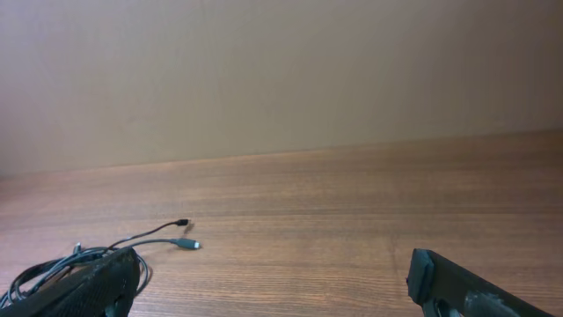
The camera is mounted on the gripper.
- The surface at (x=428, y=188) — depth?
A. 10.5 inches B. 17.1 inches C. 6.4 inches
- B.
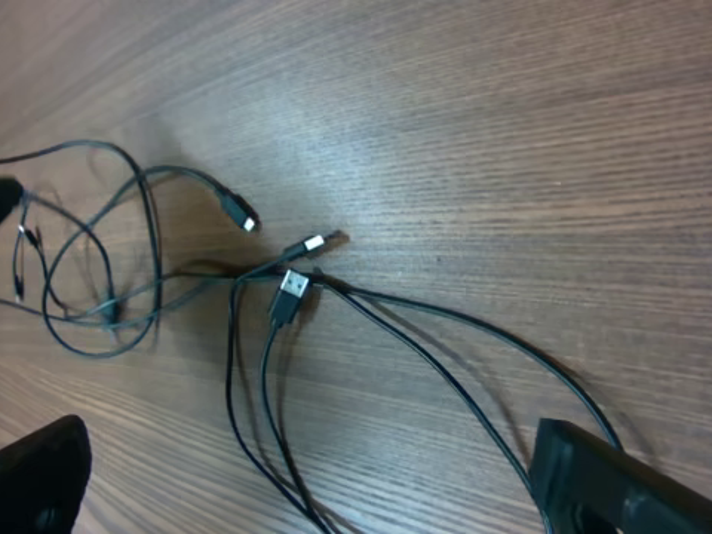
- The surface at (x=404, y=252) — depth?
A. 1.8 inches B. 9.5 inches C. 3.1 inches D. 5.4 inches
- B.
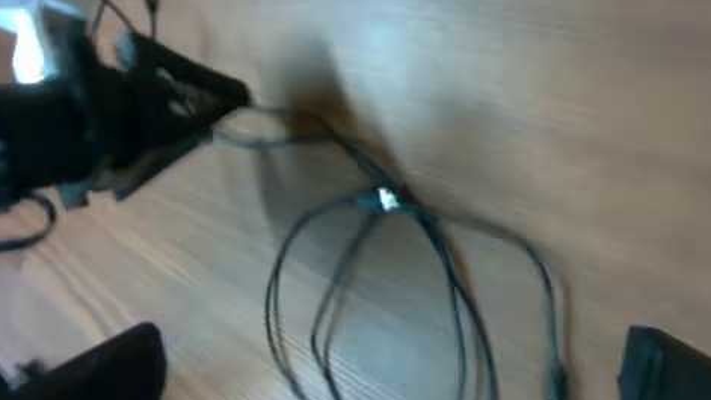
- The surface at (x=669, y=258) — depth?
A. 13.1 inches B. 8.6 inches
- B.
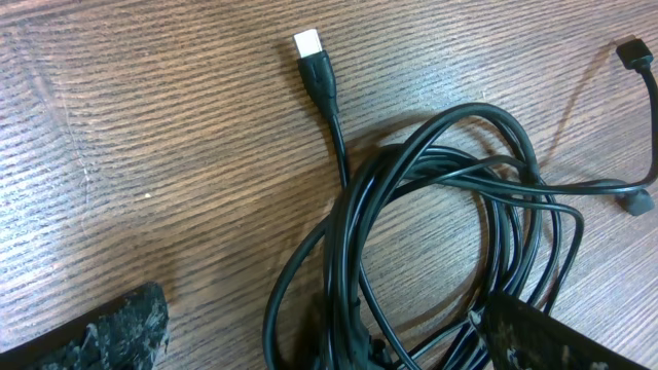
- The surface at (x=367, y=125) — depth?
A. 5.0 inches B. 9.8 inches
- A.
